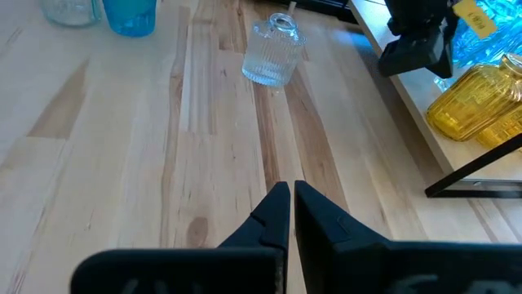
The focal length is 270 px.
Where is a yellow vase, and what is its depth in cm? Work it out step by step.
Location: (481, 98)
Endpoints: (464, 74), (495, 121)
Size in pixels = √((495 − 464)² + (121 − 74)²) = 56 px
True size ≈ 6.4 cm
Distance = focal length × true size / size in pixels = 270 × 6.4 / 56 = 30.9 cm
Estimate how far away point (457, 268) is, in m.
0.04
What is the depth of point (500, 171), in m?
0.31
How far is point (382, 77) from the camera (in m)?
0.45
